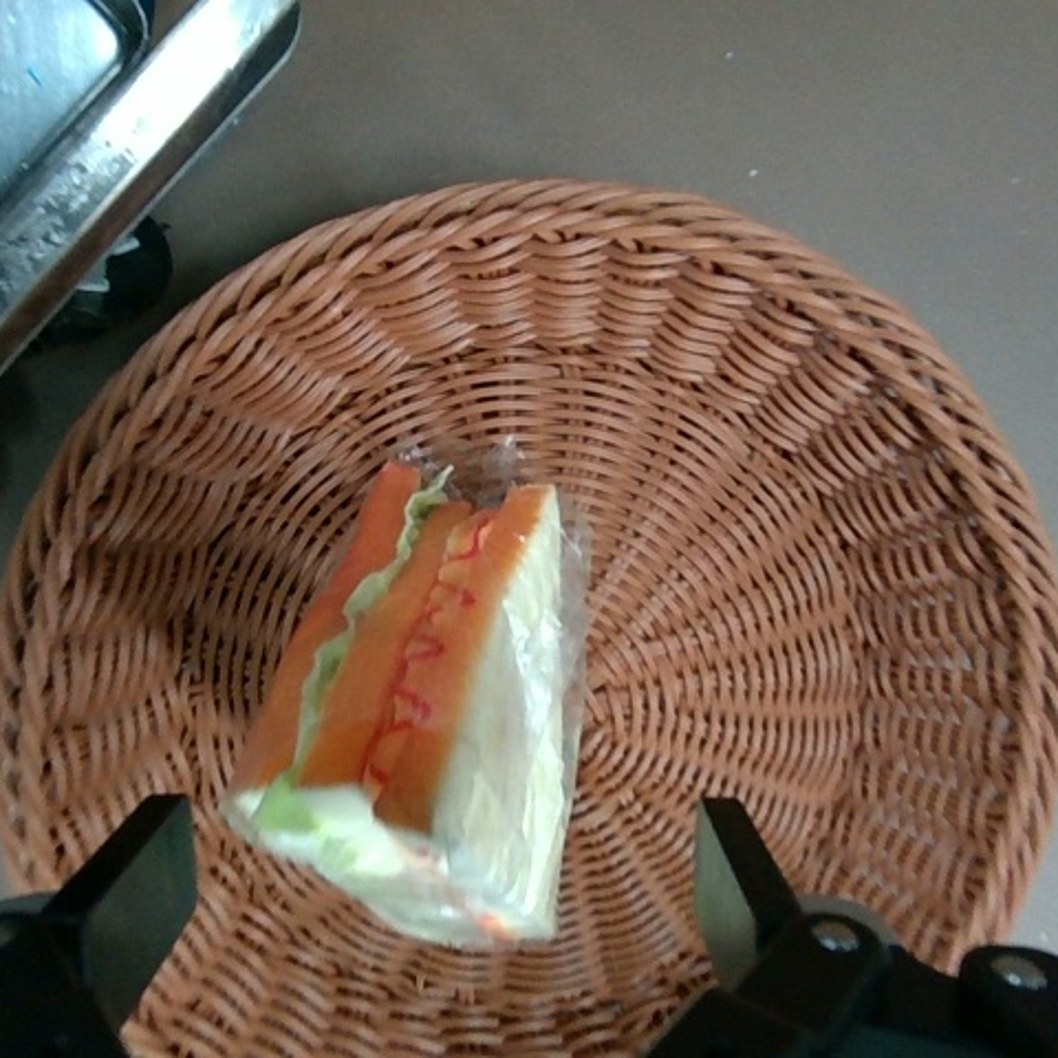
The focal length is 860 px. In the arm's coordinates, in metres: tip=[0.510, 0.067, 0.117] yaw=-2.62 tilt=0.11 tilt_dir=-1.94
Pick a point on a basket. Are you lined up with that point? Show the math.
Basket: at (818, 552)
Going straight down, the gripper lands at: (451, 814)
Offset right in the picture ≈ 0.118 m
Offset up in the picture ≈ 0.037 m
Picture right, in the arm's axes = (cos(yaw), sin(yaw)) = (cos(-2.62), sin(-2.62)) = (-0.867, -0.498)
Picture up, in the arm's axes = (-sin(yaw), cos(yaw)) = (0.498, -0.867)
Move = offset right · picture right + offset up · picture up = 0.118 · (-0.867, -0.498) + 0.037 · (0.498, -0.867) = (-0.084, -0.091) m
Goal = tip + move = (0.510, 0.067) + (-0.084, -0.091) = (0.426, -0.024) m
Distance to move = √((-0.084)² + (-0.091)²) = 0.124 m
Lined up (within 0.02 m)? 0.124 ≥ 0.02, so no
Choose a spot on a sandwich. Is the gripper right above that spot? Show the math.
Sandwich: at (430, 695)
Going straight down, the gripper lands at: (451, 814)
Offset right in the picture ≈ -0.004 m
Offset up in the picture ≈ 0.022 m
Picture right, in the arm's axes = (cos(yaw), sin(yaw)) = (cos(-2.62), sin(-2.62)) = (-0.867, -0.498)
Picture up, in the arm's axes = (-sin(yaw), cos(yaw)) = (0.498, -0.867)
Move = offset right · picture right + offset up · picture up = -0.004 · (-0.867, -0.498) + 0.022 · (0.498, -0.867) = (0.014, -0.017) m
Goal = tip + move = (0.510, 0.067) + (0.014, -0.017) = (0.524, 0.050) m
Distance to move = √(0.014² + (-0.017)²) = 0.022 m
Lined up (within 0.02 m)? 0.022 ≥ 0.02, so no
